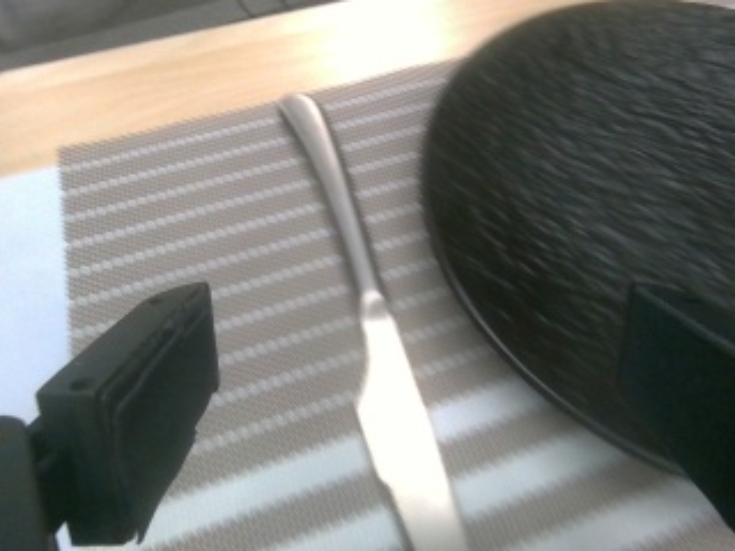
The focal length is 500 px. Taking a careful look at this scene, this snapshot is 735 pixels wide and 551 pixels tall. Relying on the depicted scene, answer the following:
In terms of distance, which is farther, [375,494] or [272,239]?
[272,239]

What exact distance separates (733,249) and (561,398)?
0.094 meters

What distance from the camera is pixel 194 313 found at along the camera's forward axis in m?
0.084

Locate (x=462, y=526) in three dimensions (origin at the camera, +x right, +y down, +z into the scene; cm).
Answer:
(2.7, 7.2, 14.2)

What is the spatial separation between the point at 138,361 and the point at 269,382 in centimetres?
9.8

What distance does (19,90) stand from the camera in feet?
0.830

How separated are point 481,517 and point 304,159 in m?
0.146

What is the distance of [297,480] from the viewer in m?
0.148

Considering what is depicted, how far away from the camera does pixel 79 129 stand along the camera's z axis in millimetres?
238

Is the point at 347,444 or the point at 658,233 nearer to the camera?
the point at 347,444

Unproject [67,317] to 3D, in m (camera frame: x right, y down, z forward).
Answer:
(-0.105, 0.015, 0.174)

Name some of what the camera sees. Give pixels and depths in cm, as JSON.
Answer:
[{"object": "dark plate", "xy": [664, 207], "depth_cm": 18.3}, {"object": "silver knife", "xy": [387, 391], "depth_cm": 16.1}, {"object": "striped mat", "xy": [228, 262], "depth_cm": 18.4}]

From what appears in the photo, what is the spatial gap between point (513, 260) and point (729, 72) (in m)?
0.138

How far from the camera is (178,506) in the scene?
14.4cm

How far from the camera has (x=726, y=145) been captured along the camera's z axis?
0.195 meters

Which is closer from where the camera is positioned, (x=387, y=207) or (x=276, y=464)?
(x=276, y=464)

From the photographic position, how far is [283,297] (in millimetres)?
177

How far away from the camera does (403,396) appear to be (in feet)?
0.527
